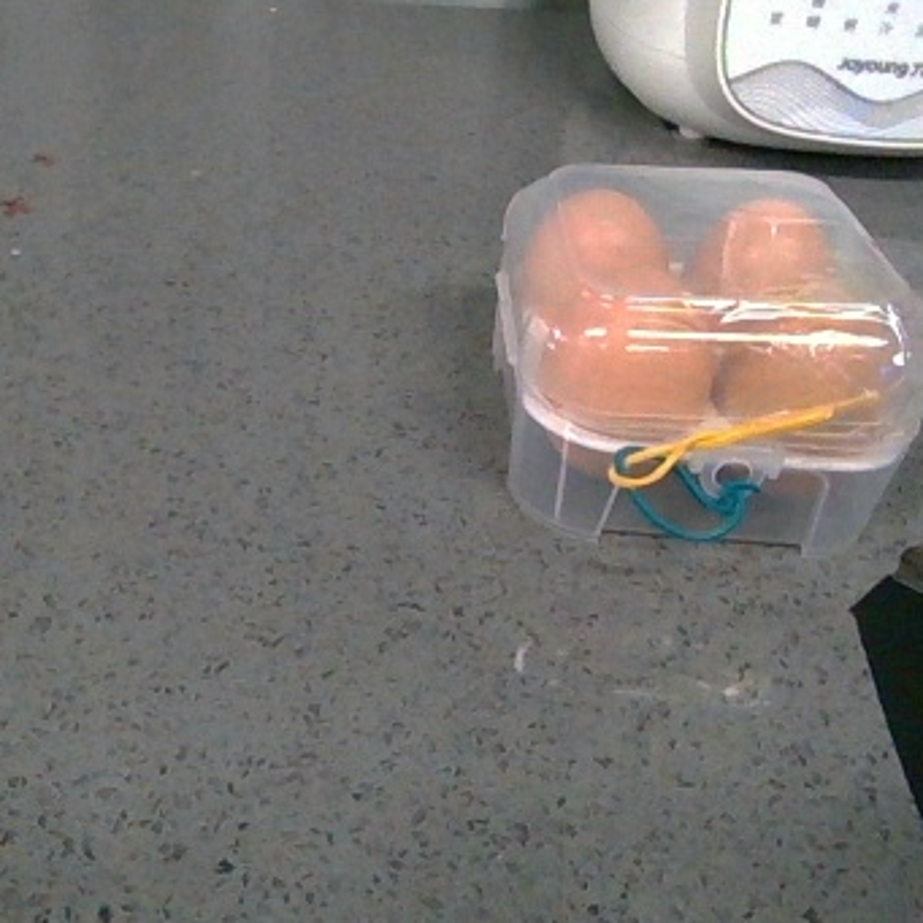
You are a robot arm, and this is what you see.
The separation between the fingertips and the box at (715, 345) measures 6.7in.
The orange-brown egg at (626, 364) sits 6.3in from the gripper's fingertips.
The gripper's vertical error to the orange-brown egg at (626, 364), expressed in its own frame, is 2.2in down.
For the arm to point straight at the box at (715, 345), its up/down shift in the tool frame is 2.1in down.
